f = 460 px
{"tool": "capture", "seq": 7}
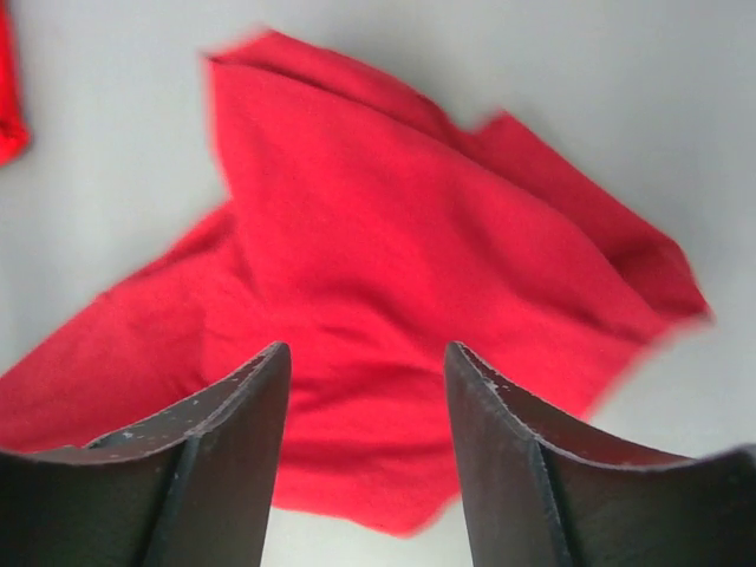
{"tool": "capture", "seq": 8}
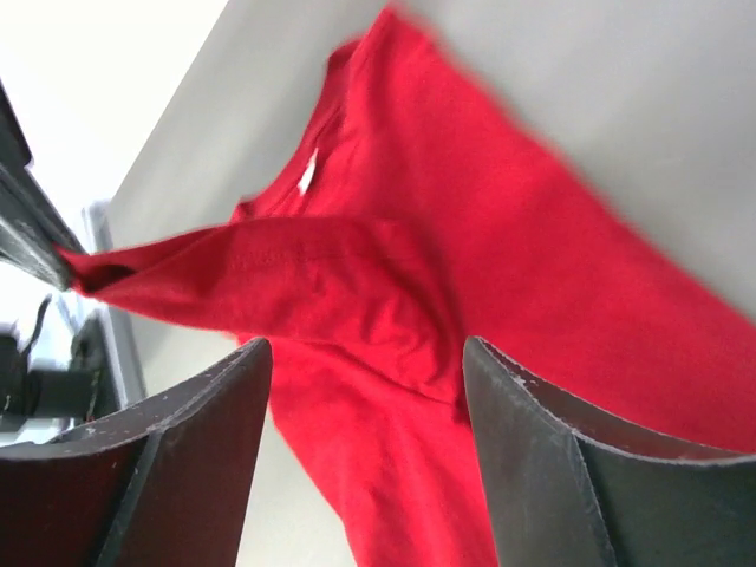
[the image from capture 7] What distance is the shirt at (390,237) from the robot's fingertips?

15.5 centimeters.

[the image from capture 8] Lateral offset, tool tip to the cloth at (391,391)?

Right: 1.2 centimeters.

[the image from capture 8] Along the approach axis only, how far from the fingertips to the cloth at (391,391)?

4.3 centimeters.

